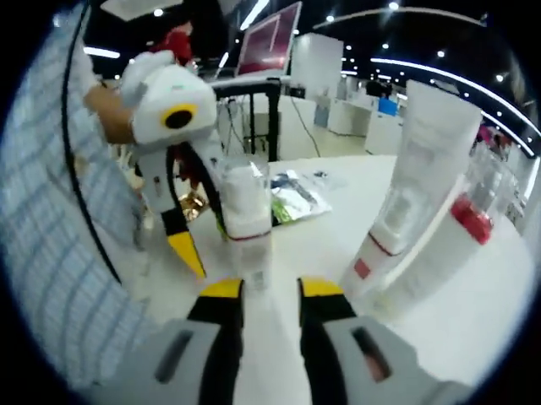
Query: Estimate how far the surface at (244,52) lies from the tube near (418,170) in the physical scene.
A: 0.70m B: 1.36m
Result: A
Query: In terms of depth, which comes first from the camera: the surface at (162,274) or the tube near (418,170)?
A: the surface at (162,274) B: the tube near (418,170)
Result: B
Query: For this photo, is the surface at (308,153) or the surface at (244,52) closer to the camera?
A: the surface at (244,52) B: the surface at (308,153)
Result: A
